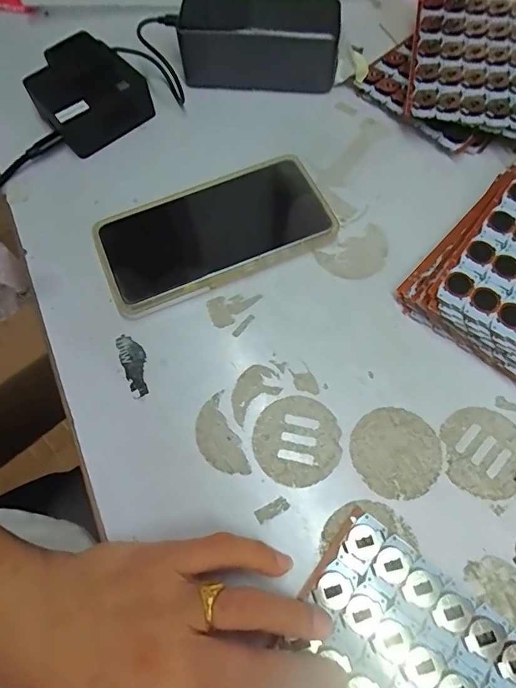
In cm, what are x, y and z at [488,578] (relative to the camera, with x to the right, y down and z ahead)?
(12.6, 12.9, 24.2)

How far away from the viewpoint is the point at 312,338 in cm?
30.0

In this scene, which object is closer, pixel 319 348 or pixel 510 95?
pixel 319 348

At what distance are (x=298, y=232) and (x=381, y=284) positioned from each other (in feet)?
0.23

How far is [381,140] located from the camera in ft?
1.22

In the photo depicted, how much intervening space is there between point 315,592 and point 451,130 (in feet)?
1.15

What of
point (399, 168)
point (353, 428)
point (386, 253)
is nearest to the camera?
point (353, 428)

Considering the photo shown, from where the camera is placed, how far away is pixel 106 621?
21.2 centimetres

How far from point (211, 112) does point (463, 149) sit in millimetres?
215

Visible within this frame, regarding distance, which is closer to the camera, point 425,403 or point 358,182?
point 425,403

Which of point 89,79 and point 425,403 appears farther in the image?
point 89,79

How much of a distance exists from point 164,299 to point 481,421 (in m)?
0.22

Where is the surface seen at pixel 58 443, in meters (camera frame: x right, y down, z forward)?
(-0.288, 0.144, 0.639)

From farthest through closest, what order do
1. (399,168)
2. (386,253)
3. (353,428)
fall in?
(399,168)
(386,253)
(353,428)

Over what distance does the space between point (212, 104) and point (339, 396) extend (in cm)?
28.1

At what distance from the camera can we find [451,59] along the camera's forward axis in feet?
1.19

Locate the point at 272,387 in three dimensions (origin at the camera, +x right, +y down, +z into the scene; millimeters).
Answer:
(10, 28, 288)

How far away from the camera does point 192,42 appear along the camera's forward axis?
14.25 inches

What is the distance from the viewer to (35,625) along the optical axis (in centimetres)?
21.6

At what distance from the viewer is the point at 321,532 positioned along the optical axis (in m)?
0.25

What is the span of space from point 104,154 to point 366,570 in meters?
0.37

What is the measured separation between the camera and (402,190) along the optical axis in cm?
34.9

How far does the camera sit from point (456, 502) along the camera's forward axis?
0.849ft
